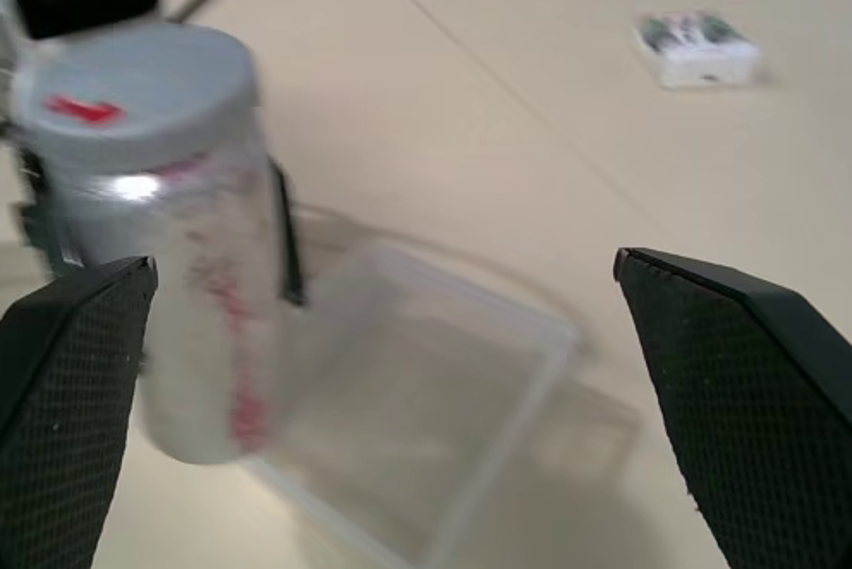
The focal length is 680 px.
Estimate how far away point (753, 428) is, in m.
0.07
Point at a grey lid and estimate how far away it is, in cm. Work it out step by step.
Position in the image: (138, 97)
Edge pixels: (23, 125), (254, 70)
Apparent size = sqrt((254 - 23)^2 + (125 - 70)^2) = 237 px
Physical size ≈ 5.0 cm
Depth = focal length * physical size / apparent size = 680 * 5.0 / 237 = 14.3 cm
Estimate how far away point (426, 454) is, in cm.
26.9
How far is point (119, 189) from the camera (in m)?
0.14
